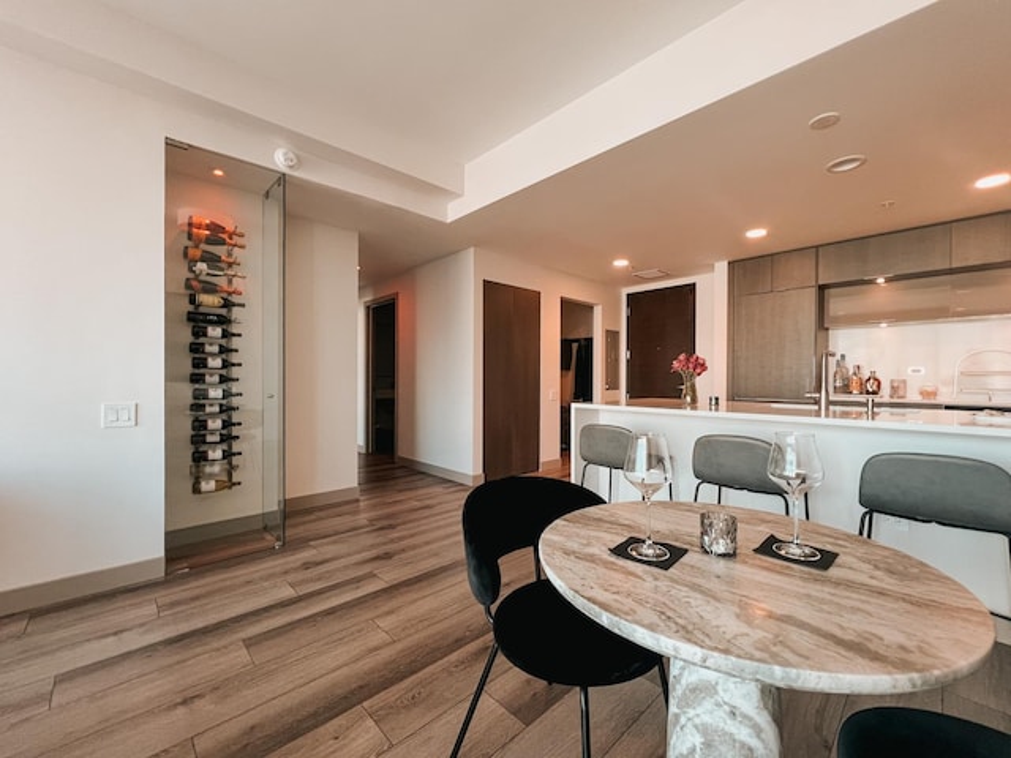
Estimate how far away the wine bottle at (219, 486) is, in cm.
311.3
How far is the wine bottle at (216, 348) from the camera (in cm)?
308.7
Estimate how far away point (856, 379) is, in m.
3.32
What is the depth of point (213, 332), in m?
3.06
